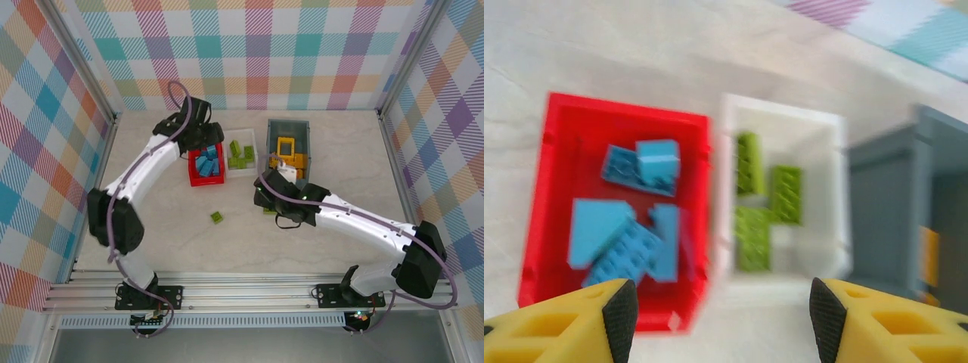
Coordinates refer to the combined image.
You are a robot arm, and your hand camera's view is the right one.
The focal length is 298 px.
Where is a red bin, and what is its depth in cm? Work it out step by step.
Position in the image: (628, 106)
Edges: (532, 202), (708, 229)
Size in pixels = sqrt((708 - 532)^2 + (229 - 202)^2) = 178 px
Physical size ≈ 12.0 cm
Depth = focal length * physical size / size in pixels = 298 * 12.0 / 178 = 20.1 cm
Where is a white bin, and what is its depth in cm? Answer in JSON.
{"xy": [782, 109], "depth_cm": 26.6}
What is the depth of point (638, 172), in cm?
26.9
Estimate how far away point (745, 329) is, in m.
0.301
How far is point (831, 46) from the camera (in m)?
0.402
